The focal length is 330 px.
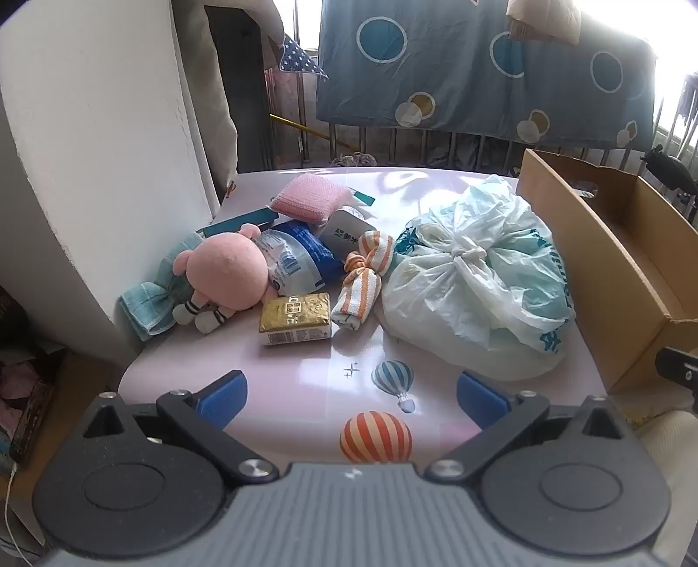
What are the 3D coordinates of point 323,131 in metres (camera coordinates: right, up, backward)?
(-0.139, 0.818, -1.472)

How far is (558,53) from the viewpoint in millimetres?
902

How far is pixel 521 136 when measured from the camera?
4.102 feet

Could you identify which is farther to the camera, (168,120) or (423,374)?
(168,120)

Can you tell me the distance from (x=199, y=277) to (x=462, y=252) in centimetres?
28.1

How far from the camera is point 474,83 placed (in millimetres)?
1128

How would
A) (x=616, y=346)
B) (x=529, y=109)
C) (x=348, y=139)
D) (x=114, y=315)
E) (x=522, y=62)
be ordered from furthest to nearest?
(x=348, y=139) > (x=529, y=109) > (x=522, y=62) > (x=114, y=315) > (x=616, y=346)

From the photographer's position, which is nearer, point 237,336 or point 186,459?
point 186,459

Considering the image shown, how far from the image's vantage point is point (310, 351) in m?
0.32

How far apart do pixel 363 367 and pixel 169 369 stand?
206mm

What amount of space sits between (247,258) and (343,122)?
1.27 metres

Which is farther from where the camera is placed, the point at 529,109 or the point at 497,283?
the point at 529,109

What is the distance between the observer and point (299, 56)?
2.385 ft

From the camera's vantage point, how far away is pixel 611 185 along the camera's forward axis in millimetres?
444

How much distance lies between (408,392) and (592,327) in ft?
0.75

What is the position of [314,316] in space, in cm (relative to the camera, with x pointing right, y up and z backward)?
(-3.7, -1.9, -31.7)

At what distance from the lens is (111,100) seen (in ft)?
0.76

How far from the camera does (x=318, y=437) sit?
0.26 meters

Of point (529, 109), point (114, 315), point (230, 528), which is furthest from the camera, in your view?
point (529, 109)

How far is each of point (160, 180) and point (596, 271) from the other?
0.55 metres

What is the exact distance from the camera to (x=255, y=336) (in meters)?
0.34

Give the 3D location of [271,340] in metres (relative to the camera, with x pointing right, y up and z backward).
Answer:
(-0.082, -0.045, -0.324)

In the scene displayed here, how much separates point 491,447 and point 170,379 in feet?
1.06
